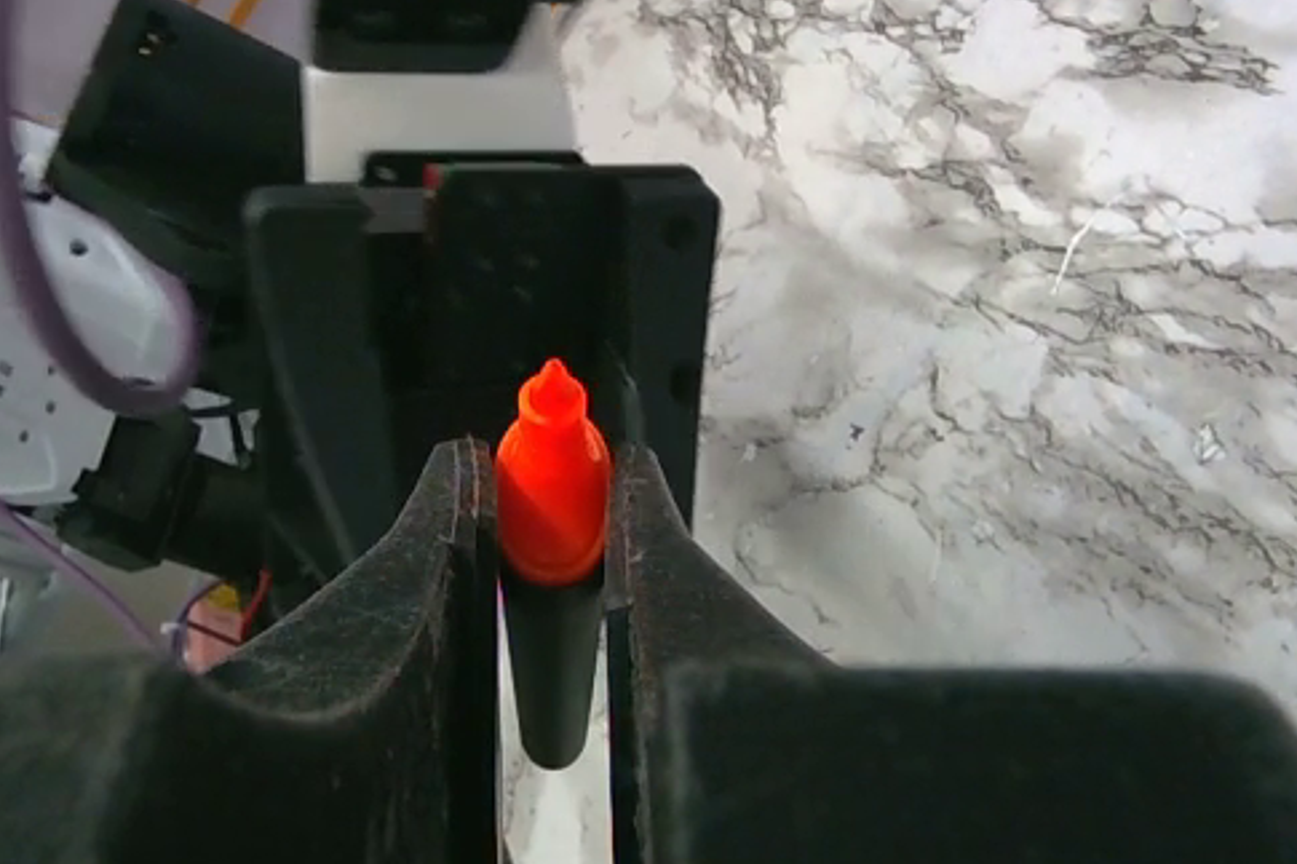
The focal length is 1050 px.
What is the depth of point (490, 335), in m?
0.224
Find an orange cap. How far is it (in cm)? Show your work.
Pixel: (554, 464)
Edge pixels: (496, 472), (611, 472)
Apparent size = 611 − 496 = 115 px
True size ≈ 1.4 cm
Depth = focal length × true size / apparent size = 1050 × 1.4 / 115 = 12.8 cm
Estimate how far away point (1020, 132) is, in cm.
38.1
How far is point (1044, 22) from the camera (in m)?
0.395
